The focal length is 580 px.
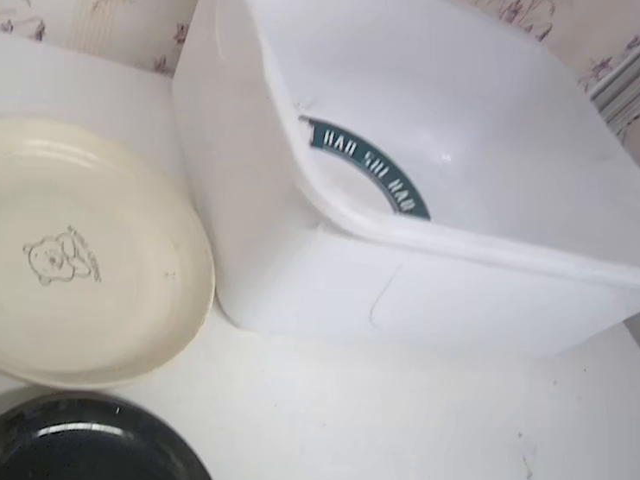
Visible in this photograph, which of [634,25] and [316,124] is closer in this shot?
[316,124]

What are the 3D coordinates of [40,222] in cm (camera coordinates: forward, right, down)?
(36.2, -18.7, -1.2)

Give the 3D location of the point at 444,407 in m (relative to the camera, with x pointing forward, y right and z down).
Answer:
(0.483, 0.095, 0.127)

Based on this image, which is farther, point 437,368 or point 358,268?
point 437,368

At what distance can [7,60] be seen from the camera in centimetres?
44.3

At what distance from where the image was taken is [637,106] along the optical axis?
0.868 metres

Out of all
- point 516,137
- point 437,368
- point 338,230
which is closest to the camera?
point 338,230

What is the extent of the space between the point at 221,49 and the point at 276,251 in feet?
0.454

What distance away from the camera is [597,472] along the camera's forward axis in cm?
54.6

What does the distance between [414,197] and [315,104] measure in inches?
6.07

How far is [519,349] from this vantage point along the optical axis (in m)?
0.546

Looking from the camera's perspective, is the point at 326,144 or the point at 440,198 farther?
the point at 440,198

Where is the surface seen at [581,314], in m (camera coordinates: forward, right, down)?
(0.503, 0.198, 0.058)

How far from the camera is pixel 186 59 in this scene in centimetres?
49.3

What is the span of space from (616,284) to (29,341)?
38.7 cm

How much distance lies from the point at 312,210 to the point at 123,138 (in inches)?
8.81

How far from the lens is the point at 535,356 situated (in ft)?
1.927

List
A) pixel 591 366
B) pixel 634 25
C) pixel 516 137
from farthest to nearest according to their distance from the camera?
pixel 634 25 → pixel 516 137 → pixel 591 366

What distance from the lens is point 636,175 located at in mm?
599

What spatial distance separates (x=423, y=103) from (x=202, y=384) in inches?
16.89

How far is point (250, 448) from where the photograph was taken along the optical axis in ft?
1.163

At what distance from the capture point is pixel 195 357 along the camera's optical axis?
0.373 metres

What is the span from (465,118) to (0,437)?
0.593 metres
